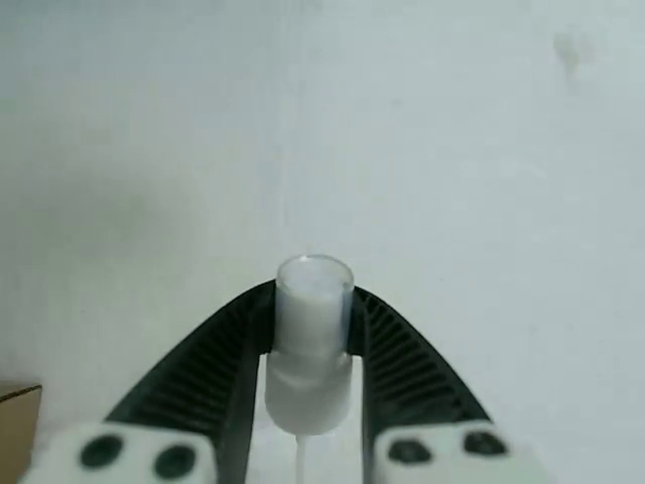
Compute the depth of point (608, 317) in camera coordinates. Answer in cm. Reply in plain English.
In camera coordinates, point (608, 317) has a depth of 27.9 cm.
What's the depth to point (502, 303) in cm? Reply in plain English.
Along the camera's viewing axis, point (502, 303) is 26.8 cm out.
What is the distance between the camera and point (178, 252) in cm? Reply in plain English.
From the viewpoint of this photo, point (178, 252) is 24.2 cm away.
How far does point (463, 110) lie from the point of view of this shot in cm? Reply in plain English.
Point (463, 110) appears at a camera distance of 28.3 cm.
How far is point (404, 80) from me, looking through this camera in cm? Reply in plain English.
Looking through the camera, point (404, 80) is about 28.0 cm away.
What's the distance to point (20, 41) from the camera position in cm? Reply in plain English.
The camera sees point (20, 41) at a depth of 24.5 cm.
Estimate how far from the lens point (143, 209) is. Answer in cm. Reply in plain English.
The photo places point (143, 209) at a depth of 24.2 cm.
